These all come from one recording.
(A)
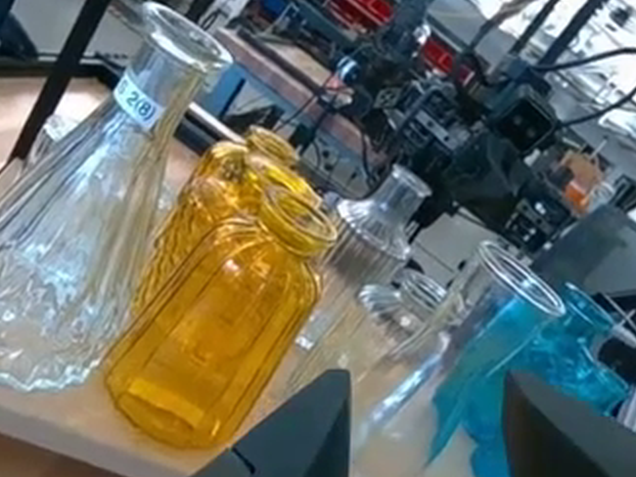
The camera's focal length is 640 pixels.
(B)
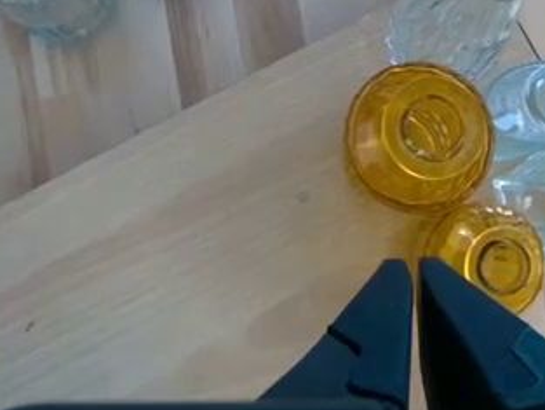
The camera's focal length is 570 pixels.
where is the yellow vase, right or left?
Right

